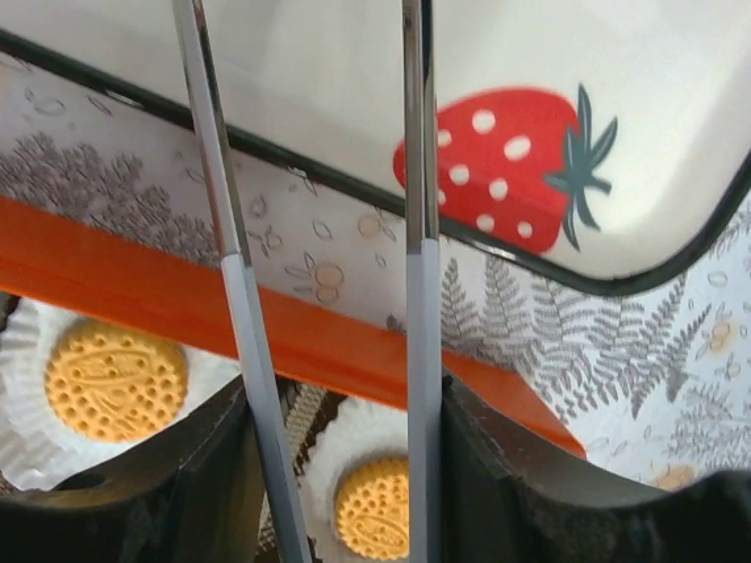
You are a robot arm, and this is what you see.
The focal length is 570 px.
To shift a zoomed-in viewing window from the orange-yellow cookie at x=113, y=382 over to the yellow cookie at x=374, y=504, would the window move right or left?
right
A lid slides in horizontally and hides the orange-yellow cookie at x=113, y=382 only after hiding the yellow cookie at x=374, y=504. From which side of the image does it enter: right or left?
right
